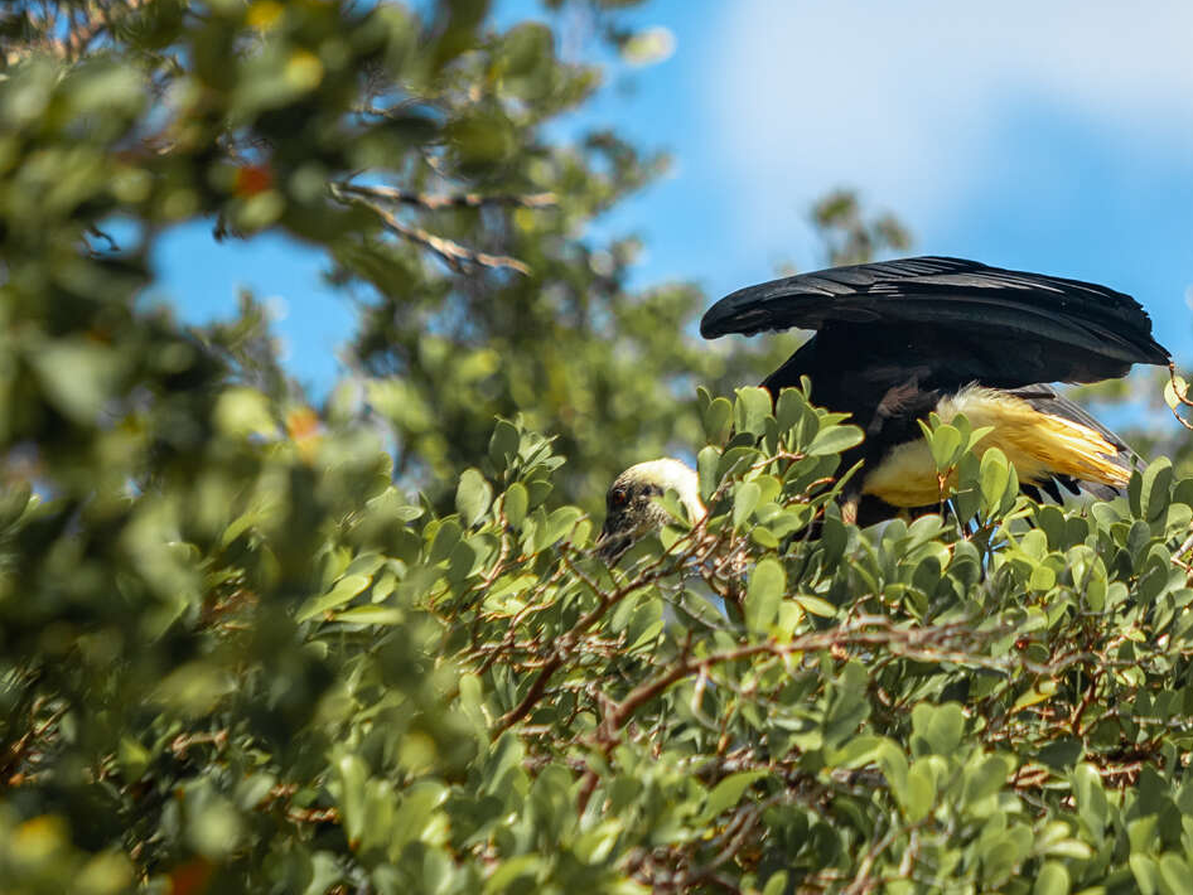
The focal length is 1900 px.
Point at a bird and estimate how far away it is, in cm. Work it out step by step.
Position in the image: (938, 372)
Edge pixels: (614, 483), (1165, 358)
Size in the image = sqrt((1165 - 614)^2 + (483 - 358)^2) = 565 px
Actual size: about 43.0 cm
Depth = focal length * actual size / size in the image = 1900 * 43.0 / 565 = 144.6 cm
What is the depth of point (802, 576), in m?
0.949
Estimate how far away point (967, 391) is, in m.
1.449
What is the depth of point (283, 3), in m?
0.708
